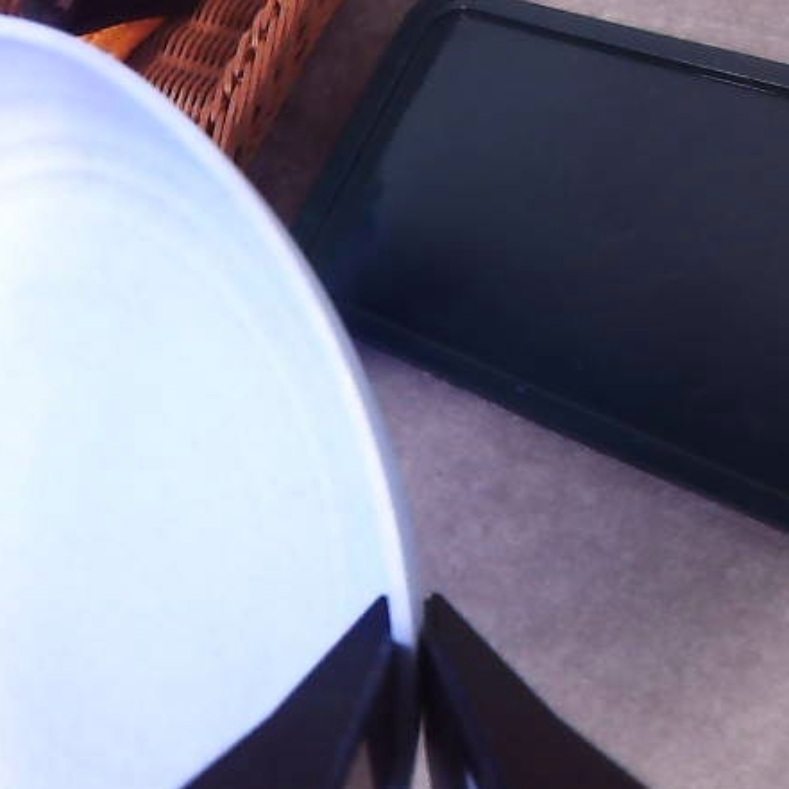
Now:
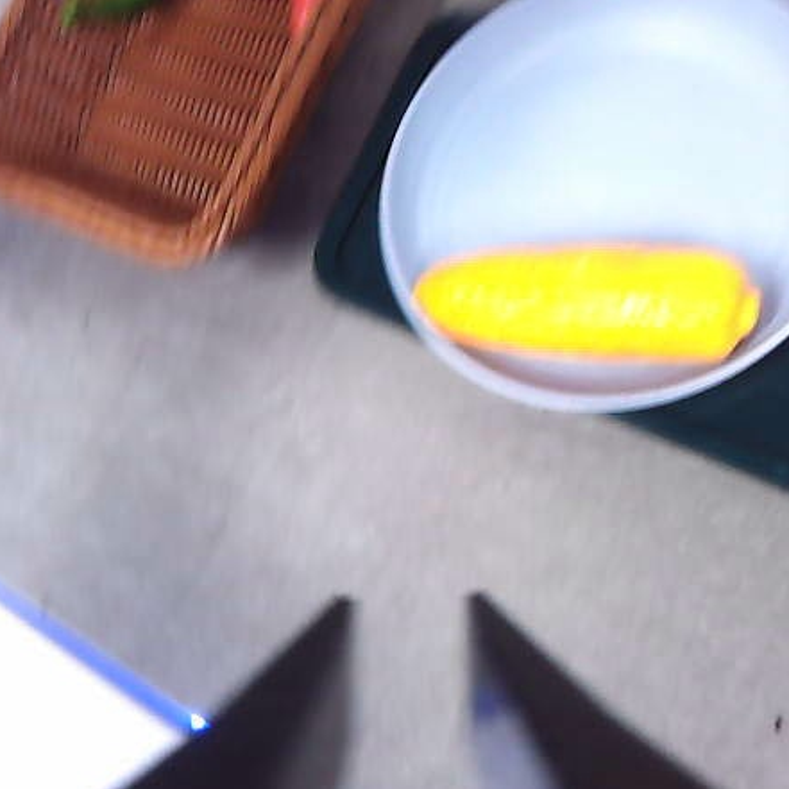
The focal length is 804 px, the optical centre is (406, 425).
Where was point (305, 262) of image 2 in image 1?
hidden
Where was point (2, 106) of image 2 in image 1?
out of view
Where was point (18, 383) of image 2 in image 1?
out of view
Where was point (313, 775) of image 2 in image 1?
on the gripper
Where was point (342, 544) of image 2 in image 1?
hidden
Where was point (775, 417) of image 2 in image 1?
out of view
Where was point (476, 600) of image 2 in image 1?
on the gripper
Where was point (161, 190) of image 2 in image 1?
hidden
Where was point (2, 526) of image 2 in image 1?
out of view
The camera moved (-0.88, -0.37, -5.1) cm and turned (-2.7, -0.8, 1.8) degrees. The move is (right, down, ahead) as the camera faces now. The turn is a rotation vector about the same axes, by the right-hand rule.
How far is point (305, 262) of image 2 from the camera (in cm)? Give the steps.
Match in image 1: hidden, so can't triangulate
Estimated depth ~ 41.2 cm
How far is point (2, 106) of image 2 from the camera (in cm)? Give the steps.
Match in image 1: out of view, so can't triangulate
Estimated depth ~ 43.9 cm
